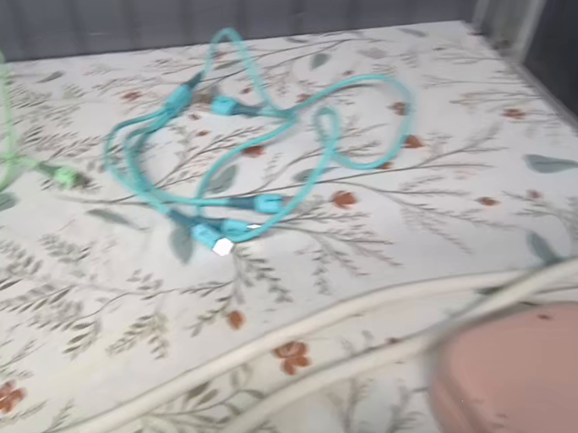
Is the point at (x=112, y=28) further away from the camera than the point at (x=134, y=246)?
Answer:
yes
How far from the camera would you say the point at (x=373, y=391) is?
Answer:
roughly 0.199 m
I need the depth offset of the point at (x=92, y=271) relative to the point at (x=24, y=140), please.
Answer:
roughly -0.083 m
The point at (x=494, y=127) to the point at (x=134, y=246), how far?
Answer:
roughly 0.256 m
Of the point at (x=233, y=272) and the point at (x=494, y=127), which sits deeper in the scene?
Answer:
the point at (x=494, y=127)
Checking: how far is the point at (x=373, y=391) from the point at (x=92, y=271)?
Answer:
roughly 0.151 m
